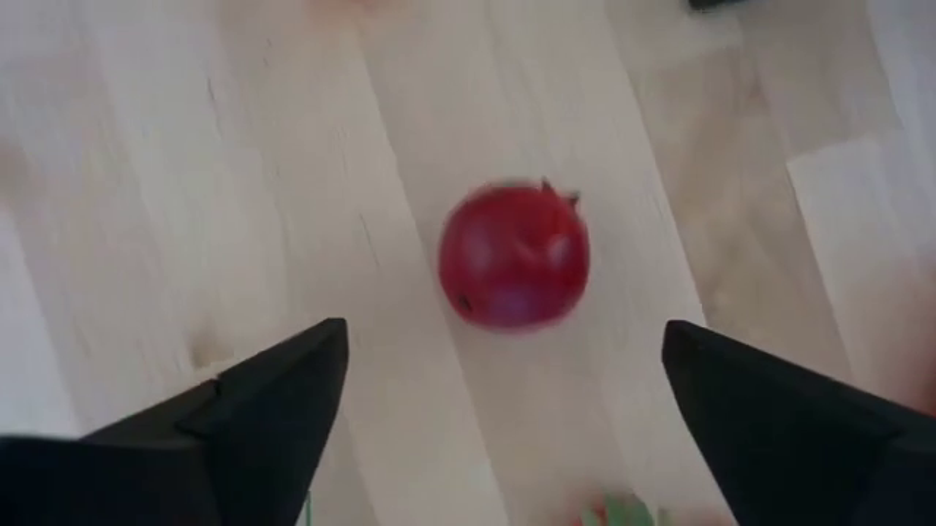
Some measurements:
teleop check: sideways distance from claw to the round dark red fruit? No need to be exact. Answer: Right: 4 millimeters.
How far is the round dark red fruit from me, looking through this camera? No need to be exact. Answer: 137 millimeters.
